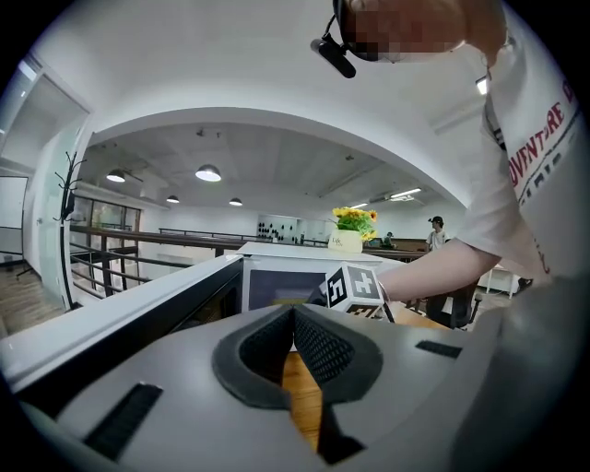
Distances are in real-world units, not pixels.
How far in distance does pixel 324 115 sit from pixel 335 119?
110mm

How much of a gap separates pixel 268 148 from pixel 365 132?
2.65 meters

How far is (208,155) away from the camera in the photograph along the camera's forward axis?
316.6cm

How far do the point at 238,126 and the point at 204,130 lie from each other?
0.76 meters

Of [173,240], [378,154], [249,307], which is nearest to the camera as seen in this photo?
[249,307]

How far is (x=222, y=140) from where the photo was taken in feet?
8.62

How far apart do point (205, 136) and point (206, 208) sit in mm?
3761

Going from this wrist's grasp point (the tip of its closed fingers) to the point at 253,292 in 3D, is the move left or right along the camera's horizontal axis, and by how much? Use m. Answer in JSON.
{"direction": "left", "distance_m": 0.093}

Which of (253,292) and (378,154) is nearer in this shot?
(253,292)

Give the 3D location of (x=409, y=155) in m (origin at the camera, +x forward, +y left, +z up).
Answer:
(1.381, -1.532, 1.077)

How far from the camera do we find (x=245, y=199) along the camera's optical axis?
224.64 inches

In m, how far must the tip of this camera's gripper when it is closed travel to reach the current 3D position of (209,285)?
0.09

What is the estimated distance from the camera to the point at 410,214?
4324mm

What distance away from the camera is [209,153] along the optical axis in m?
3.09

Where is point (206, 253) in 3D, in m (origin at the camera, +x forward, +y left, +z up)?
(5.250, 3.721, -0.757)

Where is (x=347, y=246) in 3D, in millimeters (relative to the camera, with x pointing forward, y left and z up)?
(456, -179, -36)

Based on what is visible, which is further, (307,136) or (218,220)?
(218,220)

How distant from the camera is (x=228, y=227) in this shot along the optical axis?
5.89 m

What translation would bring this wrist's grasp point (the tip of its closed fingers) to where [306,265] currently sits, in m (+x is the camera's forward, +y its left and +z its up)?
(0.163, -0.016, -0.007)

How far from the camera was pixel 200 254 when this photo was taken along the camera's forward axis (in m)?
5.19

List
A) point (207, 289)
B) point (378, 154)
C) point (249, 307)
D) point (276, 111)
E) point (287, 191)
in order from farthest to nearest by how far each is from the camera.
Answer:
point (287, 191) → point (378, 154) → point (276, 111) → point (249, 307) → point (207, 289)

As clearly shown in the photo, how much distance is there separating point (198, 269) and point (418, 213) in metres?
6.12

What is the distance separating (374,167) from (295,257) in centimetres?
420.9

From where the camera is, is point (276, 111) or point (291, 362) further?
point (276, 111)

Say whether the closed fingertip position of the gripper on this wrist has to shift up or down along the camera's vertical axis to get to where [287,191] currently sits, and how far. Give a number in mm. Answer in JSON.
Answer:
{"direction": "up", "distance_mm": 2093}

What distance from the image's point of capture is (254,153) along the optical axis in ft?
10.95

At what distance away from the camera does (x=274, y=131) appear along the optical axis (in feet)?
8.20
